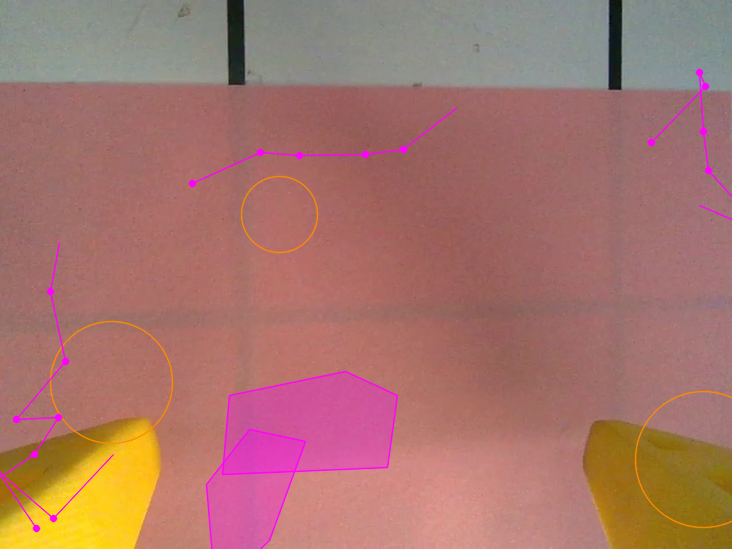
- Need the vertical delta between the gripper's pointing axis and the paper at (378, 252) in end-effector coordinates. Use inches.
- 1.1 inches up.
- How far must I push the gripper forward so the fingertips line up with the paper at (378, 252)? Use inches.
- 1.4 inches.
